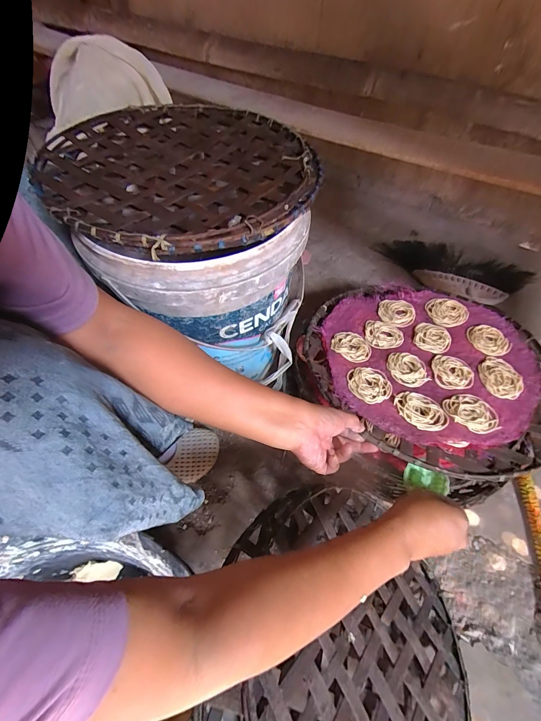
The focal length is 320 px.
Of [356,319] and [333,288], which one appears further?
[333,288]

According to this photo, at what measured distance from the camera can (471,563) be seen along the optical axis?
0.519 metres

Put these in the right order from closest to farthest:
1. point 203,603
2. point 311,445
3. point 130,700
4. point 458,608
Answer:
point 130,700 → point 203,603 → point 311,445 → point 458,608

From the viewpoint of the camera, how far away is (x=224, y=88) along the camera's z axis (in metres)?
0.636

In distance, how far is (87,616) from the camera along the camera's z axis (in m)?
0.178

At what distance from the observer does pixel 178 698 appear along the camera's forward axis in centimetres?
19.6

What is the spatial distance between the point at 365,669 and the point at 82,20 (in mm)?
1395

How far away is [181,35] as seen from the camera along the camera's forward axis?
708 mm

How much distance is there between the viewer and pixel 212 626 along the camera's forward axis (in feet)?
0.717

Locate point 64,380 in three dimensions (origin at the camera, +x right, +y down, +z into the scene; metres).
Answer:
(-0.126, 0.012, 0.193)

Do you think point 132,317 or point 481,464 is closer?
point 132,317

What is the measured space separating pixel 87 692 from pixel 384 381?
0.457 meters

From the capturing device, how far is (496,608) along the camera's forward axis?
0.490m

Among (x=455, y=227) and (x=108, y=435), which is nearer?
(x=108, y=435)

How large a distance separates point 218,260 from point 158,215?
3.48 inches

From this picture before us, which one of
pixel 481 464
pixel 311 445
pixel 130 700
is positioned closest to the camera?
pixel 130 700

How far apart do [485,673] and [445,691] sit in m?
0.085

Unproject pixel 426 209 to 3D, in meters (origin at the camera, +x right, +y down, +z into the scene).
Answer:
(0.500, -0.484, 1.013)

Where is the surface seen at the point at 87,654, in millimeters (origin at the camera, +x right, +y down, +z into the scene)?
(-98, 157, 168)

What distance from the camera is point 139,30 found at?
739 millimetres

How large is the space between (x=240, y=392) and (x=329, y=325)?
29.7 centimetres

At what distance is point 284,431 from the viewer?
0.342m

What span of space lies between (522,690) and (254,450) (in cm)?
51.1
